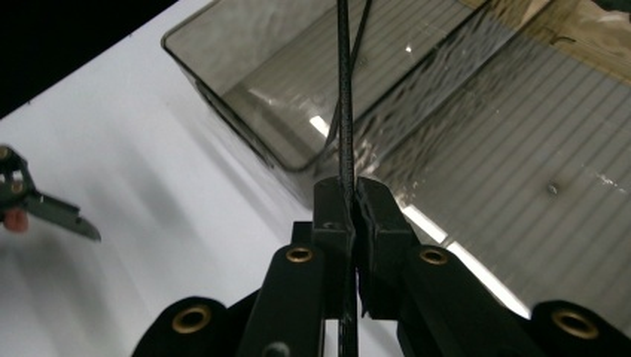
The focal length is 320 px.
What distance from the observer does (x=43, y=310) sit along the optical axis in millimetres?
249

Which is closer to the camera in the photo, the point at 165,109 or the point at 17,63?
the point at 165,109

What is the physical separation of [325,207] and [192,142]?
237 millimetres

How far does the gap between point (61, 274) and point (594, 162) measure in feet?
1.348

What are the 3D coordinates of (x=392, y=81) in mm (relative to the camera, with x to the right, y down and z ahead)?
(67, -84, 280)

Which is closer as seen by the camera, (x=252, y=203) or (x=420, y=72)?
(x=420, y=72)

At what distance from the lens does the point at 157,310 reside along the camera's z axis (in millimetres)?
234

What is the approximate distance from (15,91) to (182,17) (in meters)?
0.204

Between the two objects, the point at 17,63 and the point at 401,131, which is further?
the point at 17,63

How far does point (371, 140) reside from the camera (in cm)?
20.0

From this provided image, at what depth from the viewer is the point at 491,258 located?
0.211m

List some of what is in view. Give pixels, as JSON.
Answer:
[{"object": "thin black stick", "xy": [343, 95]}]

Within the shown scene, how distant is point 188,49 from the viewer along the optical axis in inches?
9.92

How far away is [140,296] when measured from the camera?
240 mm

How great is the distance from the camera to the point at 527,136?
0.241m

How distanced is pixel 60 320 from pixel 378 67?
0.327 meters

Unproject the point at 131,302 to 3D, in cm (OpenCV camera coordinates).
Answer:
(-13.7, 9.3, 24.0)

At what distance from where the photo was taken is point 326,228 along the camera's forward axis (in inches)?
2.99
